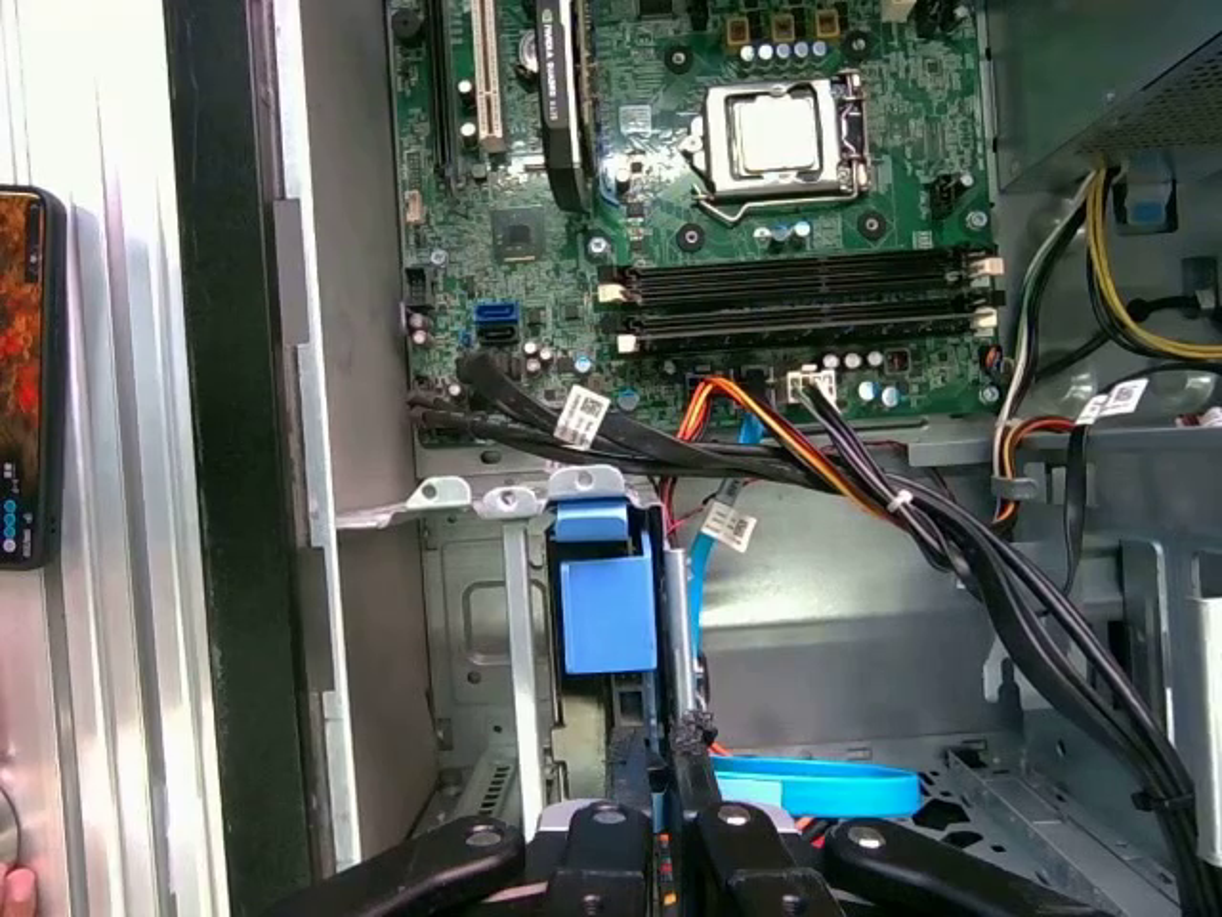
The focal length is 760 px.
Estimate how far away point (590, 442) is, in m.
0.250
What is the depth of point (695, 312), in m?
0.315
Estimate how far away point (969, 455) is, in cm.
32.0
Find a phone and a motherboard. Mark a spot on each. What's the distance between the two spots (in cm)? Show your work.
Phone: at (31, 214), depth ≈ 32.6 cm
Motherboard: at (659, 195), depth ≈ 31.7 cm
Gap in the image plane ≈ 27.3 cm
Depth gap = 32.6 − 31.7 = 0.9 cm
Distance = √(gap in the image plane² + depth gap²) = √(27.3² + 0.9²) = 27.3 cm
